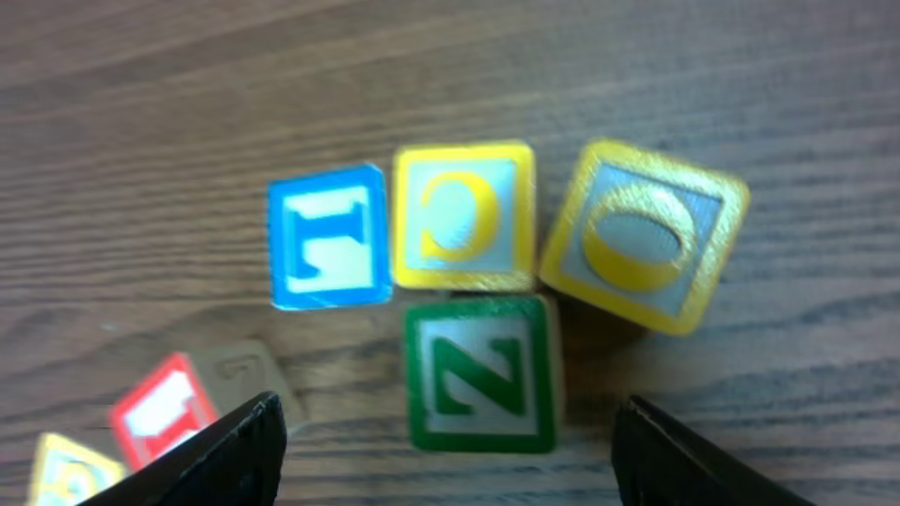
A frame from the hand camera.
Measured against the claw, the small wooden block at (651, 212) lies right.
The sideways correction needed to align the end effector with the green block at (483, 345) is 0.7 cm to the right.
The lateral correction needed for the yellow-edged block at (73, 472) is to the left.
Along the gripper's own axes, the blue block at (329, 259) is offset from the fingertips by 2.6 cm to the left, 2.7 cm up and 2.0 cm forward.
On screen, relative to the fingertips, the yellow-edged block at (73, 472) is lower.
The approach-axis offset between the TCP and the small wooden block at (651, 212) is 0.7 cm.
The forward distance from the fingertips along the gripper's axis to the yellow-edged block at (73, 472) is 1.3 cm.
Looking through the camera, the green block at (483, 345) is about 9.1 cm away.
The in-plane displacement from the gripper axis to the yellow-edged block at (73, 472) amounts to 9.9 cm to the left and 3.3 cm down.
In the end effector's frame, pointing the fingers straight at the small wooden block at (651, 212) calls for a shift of 3.8 cm to the right and 4.3 cm up.
